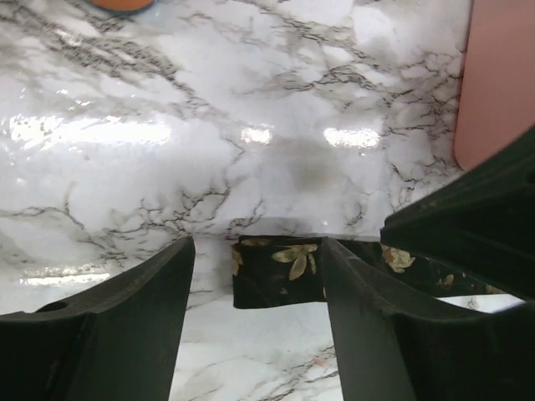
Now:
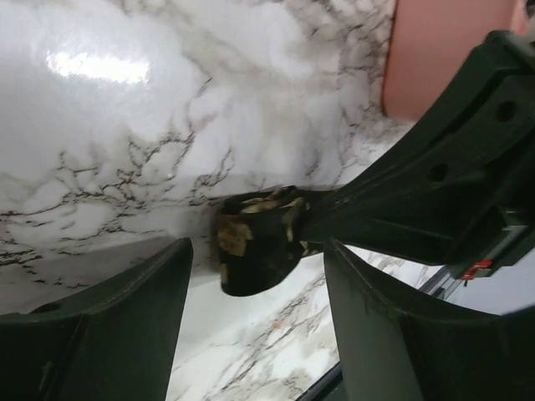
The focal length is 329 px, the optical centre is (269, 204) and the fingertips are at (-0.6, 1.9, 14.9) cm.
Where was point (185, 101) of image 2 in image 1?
[222, 167]
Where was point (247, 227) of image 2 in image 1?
[239, 254]
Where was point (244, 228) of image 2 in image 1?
[237, 254]
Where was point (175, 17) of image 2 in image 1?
[217, 116]
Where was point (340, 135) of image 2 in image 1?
[392, 190]
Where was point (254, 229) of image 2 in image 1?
[245, 256]
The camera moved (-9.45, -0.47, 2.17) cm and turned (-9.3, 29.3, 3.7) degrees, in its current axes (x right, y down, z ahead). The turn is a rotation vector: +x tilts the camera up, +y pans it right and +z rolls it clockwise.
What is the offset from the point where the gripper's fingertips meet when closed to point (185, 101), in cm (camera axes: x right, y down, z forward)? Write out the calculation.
Same point in image 1: (222, 167)
Lens distortion: small
Corrected for the turn = (222, 167) rotated by (9.3, -29.3, -3.7) degrees = (5, 104)
Shift in x = 5 - 185 = -180 px
Pixels from centre = 5 - 269 = -264 px
Depth = (focal length · move right - pixels from centre · move ahead) / shift = (329 · (-9.45) - (-264) · 2.17) / (-180) = (-3109.05 - (-572.88)) / (-180) = -2536.17 / (-180) = 14.1 cm
Right of the camera = (x - centre x) · depth / focal length = (185 - 269) · 14.1 / 329 = -3.6 cm
Down from the camera = (y - centre y) · depth / focal length = (101 - 204) · 14.1 / 329 = -4.4 cm
Offset = (right, down, depth) - fingertips = (-3.6, -4.4, 14.1) - (-0.6, 1.9, 14.9) = (-3.0, -6.3, -0.8) cm
Would closing now pinch that exact spot? no
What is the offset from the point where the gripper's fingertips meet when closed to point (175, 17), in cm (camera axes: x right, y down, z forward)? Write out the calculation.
Same point in image 1: (217, 116)
Lens distortion: small
Corrected for the turn = (217, 116) rotated by (9.3, -29.3, -3.7) degrees = (-14, 32)
Shift in x = -14 - 175 = -189 px
Pixels from centre = -14 - 269 = -283 px
Depth = (focal length · move right - pixels from centre · move ahead) / shift = (329 · (-9.45) - (-283) · 2.17) / (-189) = (-3109.05 - (-614.11)) / (-189) = -2494.94 / (-189) = 13.2 cm
Right of the camera = (x - centre x) · depth / focal length = (175 - 269) · 13.2 / 329 = -3.8 cm
Down from the camera = (y - centre y) · depth / focal length = (17 - 204) · 13.2 / 329 = -7.5 cm
Offset = (right, down, depth) - fingertips = (-3.8, -7.5, 13.2) - (-0.6, 1.9, 14.9) = (-3.2, -9.4, -1.7) cm
Would closing now pinch that exact spot? no
